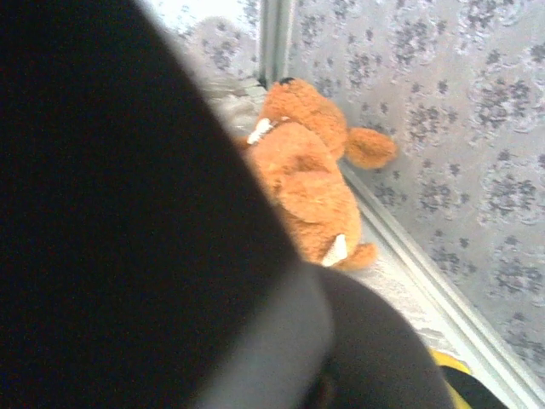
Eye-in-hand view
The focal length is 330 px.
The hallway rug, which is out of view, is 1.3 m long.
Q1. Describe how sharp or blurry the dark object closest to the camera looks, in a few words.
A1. Blurry and out of focus

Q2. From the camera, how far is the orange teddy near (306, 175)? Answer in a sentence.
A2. It's roughly 284 mm from the lens.

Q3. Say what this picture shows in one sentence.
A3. An orange stuffed animal lies near the corner of a room with floral-patterned wallpaper, partly blocked by a large dark object close to the camera.

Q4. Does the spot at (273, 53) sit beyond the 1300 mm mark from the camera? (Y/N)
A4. N.

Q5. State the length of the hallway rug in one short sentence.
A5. The hallway rug is 1.3 m long.

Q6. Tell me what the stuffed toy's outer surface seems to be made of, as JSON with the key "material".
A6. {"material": "plush fabric"}

